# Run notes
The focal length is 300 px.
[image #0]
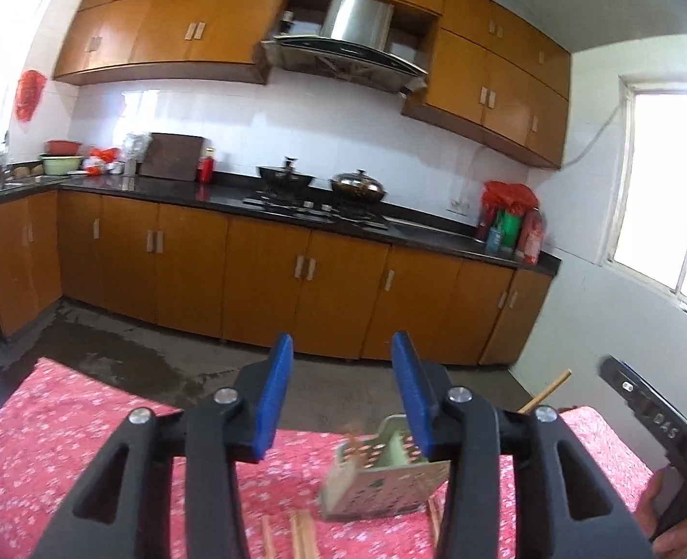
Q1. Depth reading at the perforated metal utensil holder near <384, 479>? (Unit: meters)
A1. Estimated at 0.23 m.

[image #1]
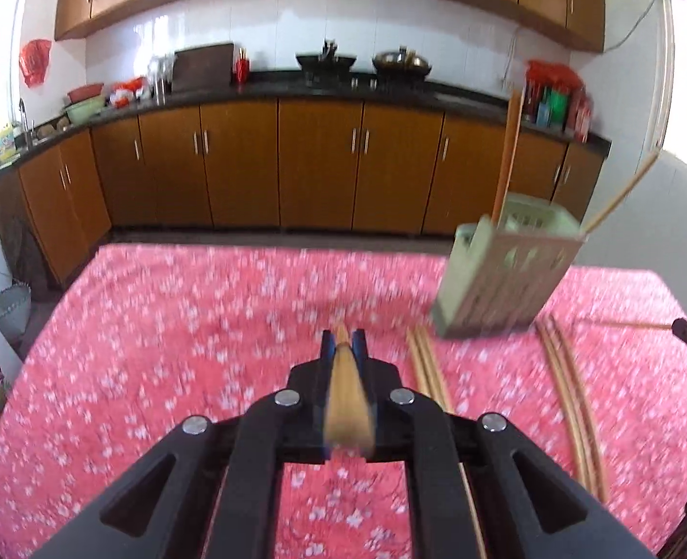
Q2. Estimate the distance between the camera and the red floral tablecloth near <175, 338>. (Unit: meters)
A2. It's roughly 0.27 m from the lens.

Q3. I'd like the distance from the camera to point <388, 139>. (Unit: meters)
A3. The camera is 1.27 m from point <388, 139>.

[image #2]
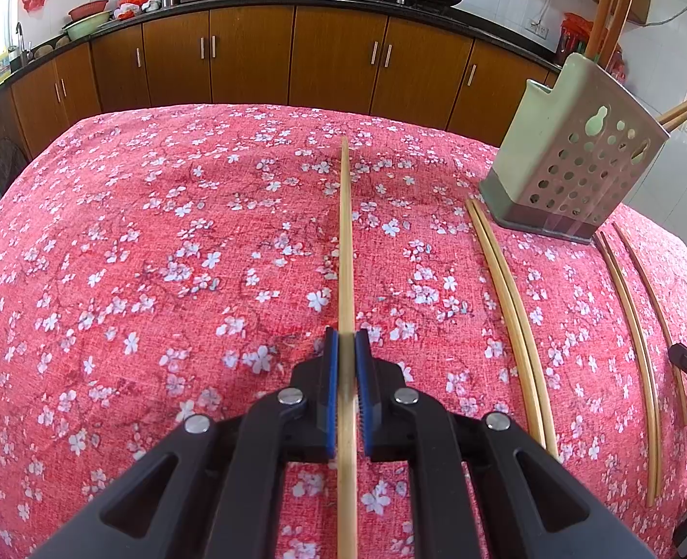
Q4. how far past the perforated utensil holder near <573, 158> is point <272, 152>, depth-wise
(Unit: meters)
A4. Around 0.06 m, I think.

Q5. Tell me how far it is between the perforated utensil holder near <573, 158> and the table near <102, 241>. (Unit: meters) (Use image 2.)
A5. Around 0.32 m.

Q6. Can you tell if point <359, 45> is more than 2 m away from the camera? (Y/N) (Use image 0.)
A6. N

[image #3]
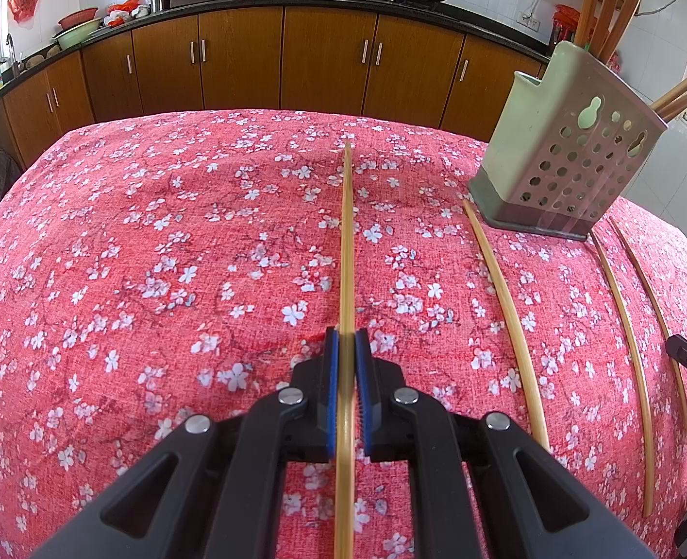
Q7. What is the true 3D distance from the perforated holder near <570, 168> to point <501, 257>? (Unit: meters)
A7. Roughly 0.09 m in a straight line.

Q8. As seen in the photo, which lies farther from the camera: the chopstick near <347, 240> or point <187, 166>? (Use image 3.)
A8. Point <187, 166> is farther.

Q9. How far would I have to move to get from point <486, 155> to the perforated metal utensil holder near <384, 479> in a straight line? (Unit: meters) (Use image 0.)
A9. It comes to 2.23 m.

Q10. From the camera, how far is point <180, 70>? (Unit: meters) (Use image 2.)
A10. That's 1.00 m.

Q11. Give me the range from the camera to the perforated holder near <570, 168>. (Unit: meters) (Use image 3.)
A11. It's 0.15 m away.

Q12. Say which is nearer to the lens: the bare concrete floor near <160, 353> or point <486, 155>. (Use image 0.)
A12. The bare concrete floor near <160, 353>.

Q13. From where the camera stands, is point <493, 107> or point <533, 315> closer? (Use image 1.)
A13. It looks like point <533, 315> is nearer.

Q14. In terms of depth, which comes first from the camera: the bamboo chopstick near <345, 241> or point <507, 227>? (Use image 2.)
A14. The bamboo chopstick near <345, 241> is the nearer one.

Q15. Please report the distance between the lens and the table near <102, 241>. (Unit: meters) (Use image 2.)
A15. Close to 0.14 m.

